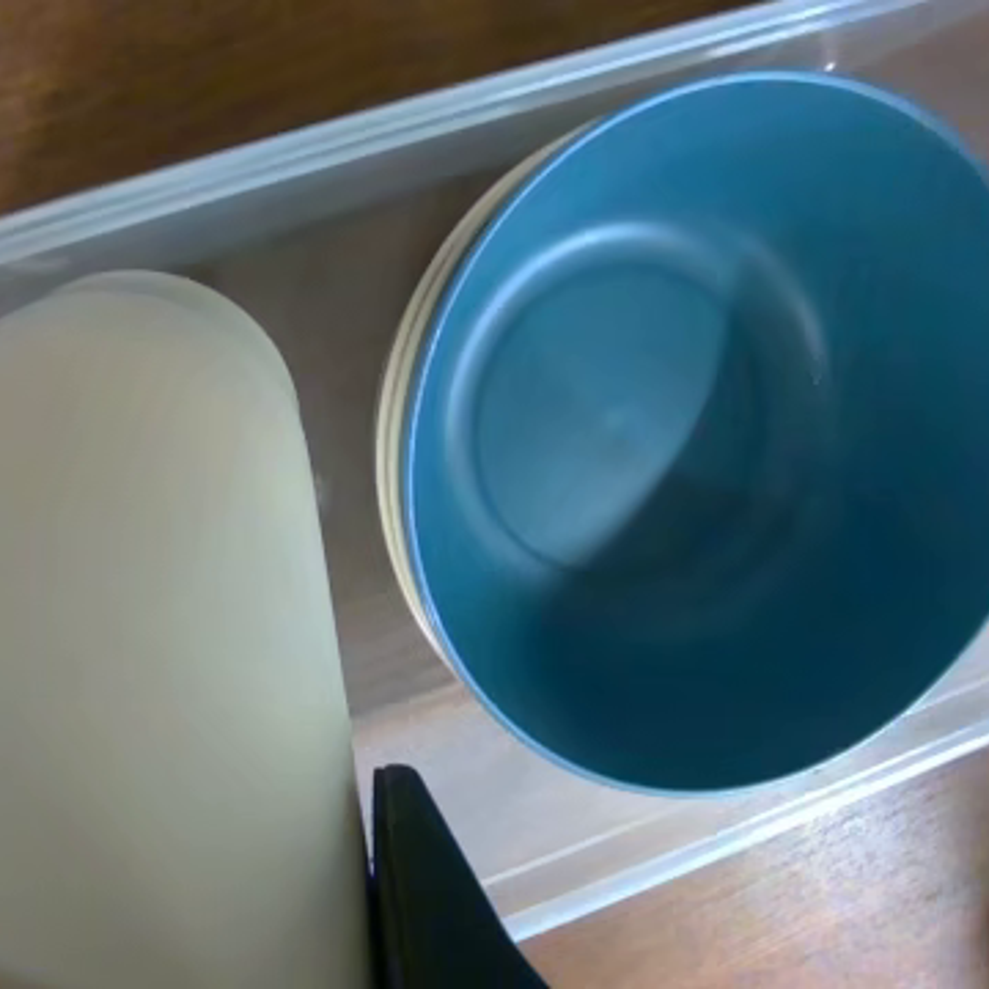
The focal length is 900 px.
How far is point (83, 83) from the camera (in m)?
0.247
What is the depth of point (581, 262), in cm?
24.9
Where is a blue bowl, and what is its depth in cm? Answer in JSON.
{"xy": [734, 396], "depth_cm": 26.9}
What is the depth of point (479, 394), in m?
0.255
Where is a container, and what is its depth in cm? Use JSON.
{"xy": [306, 218], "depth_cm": 26.2}
